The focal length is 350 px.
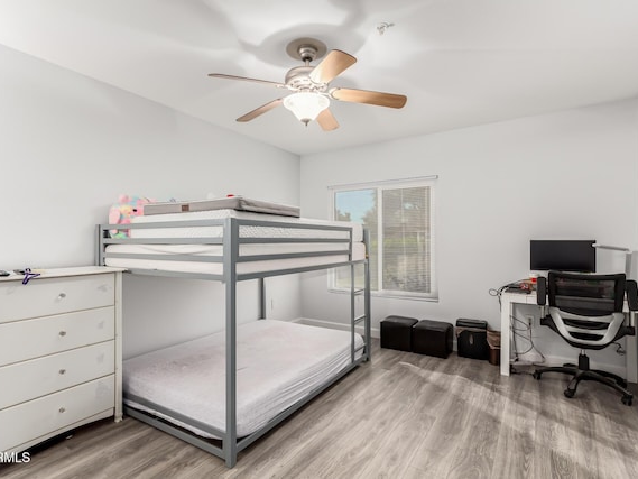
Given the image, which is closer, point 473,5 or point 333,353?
point 473,5

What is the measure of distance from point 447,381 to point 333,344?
1.04 metres

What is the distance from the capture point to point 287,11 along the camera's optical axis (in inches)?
72.9

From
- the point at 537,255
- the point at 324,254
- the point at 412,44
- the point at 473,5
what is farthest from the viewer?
the point at 537,255

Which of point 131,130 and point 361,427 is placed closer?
point 361,427

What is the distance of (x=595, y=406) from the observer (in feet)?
8.65

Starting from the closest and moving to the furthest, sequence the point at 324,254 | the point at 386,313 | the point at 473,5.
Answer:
the point at 473,5 < the point at 324,254 < the point at 386,313

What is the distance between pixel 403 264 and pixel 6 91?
395 centimetres

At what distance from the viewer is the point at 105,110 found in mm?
2713

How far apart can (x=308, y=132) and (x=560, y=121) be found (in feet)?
8.18

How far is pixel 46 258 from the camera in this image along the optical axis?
2372 mm

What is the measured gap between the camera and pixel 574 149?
133 inches

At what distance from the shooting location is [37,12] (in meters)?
1.84

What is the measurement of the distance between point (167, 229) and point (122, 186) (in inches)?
36.9

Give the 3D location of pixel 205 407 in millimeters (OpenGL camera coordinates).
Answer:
(-689, -1021, -2090)

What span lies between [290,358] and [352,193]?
2.52 m

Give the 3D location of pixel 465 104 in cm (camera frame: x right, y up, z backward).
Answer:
(133, 122, -319)

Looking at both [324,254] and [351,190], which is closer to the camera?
[324,254]

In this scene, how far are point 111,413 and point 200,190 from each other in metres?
2.08

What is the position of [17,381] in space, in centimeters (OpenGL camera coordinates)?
(-166, -78, -186)

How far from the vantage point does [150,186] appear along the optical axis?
3.06 metres

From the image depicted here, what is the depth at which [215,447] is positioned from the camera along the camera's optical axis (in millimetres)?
2018

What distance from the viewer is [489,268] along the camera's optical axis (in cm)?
378
